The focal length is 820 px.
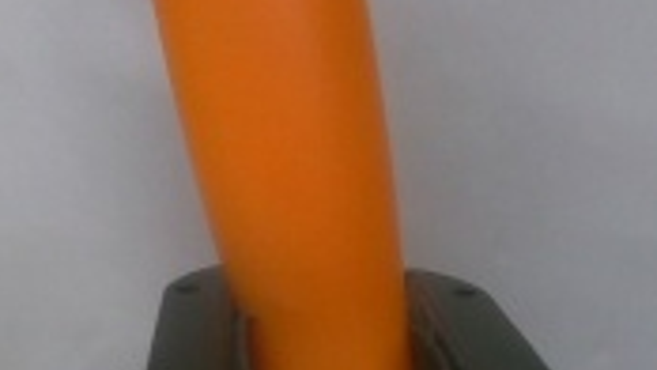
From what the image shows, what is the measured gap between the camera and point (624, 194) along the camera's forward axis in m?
0.148

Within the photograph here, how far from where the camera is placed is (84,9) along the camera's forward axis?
0.508ft

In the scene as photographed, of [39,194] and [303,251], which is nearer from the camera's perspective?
[303,251]

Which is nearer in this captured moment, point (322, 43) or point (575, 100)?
point (322, 43)

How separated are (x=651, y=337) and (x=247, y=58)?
0.091 m

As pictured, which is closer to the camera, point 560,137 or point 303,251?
point 303,251

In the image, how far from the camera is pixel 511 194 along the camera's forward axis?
147 mm

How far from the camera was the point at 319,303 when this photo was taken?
85mm

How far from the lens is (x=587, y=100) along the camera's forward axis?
0.505 feet

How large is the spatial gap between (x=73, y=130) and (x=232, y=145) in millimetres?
72

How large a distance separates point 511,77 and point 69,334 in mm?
90

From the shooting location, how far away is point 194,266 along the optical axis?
0.454ft

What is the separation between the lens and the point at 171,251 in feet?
0.456

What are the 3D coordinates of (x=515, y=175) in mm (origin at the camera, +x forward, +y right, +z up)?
(148, 32, 1)

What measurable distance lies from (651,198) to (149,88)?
0.295ft

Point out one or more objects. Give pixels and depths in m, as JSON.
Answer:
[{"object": "brush handle", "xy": [277, 122], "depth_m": 0.082}]

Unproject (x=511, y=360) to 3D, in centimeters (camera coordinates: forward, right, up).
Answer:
(8.2, 1.8, -1.7)

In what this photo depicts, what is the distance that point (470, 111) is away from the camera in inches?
5.98
